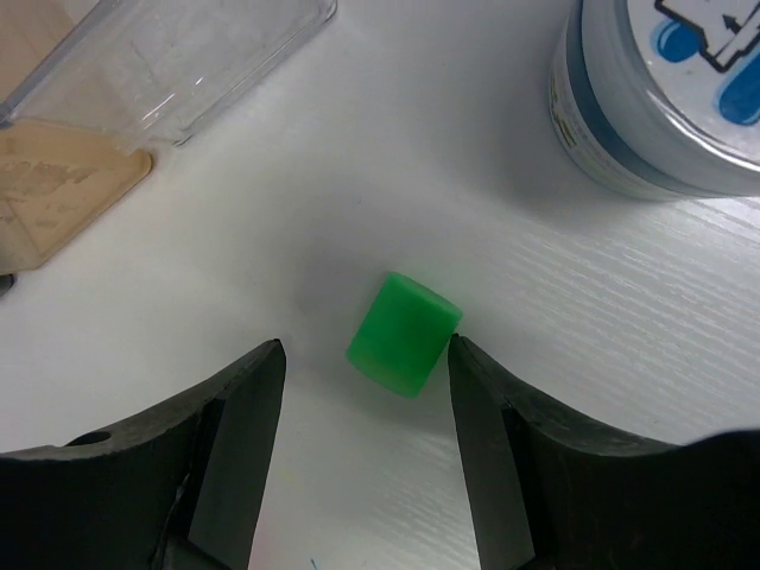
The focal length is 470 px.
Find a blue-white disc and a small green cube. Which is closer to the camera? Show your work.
Blue-white disc: pixel (669, 93), depth ≈ 6.7 cm
Small green cube: pixel (404, 333), depth ≈ 14.8 cm
Depths: 6.7 < 14.8
Closer to the camera: blue-white disc
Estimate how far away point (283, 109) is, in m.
0.151
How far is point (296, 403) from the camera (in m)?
0.167
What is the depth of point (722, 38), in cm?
6.5
